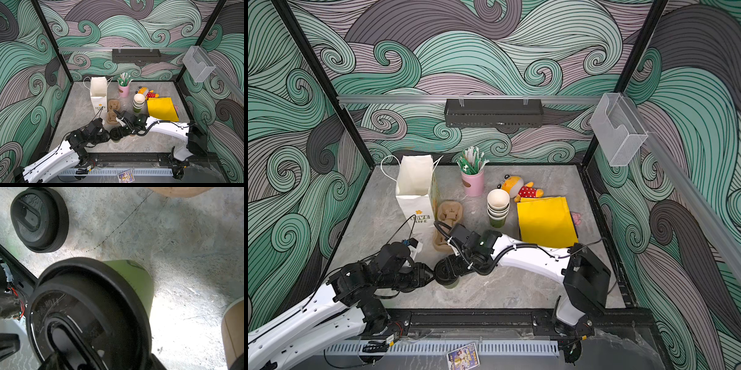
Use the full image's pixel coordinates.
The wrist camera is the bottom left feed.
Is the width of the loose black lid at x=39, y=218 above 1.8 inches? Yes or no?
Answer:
Yes
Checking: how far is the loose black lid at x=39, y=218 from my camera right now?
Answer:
20.0 centimeters
